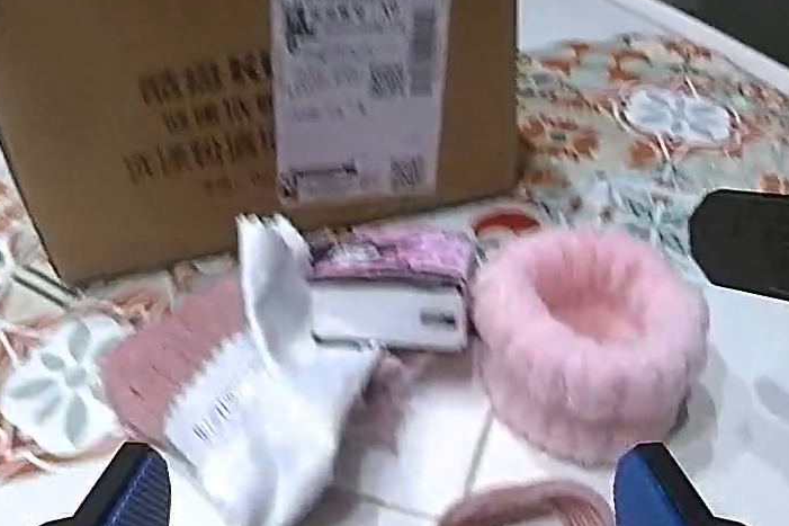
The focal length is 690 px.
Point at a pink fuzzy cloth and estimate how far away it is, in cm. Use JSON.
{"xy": [590, 355], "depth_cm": 18.7}
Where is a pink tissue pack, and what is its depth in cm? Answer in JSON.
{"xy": [396, 288], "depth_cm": 22.2}
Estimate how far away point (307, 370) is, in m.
0.208
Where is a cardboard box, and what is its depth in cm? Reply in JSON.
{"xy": [133, 80], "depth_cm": 25.6}
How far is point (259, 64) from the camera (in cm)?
26.7
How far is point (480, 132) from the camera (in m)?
0.313
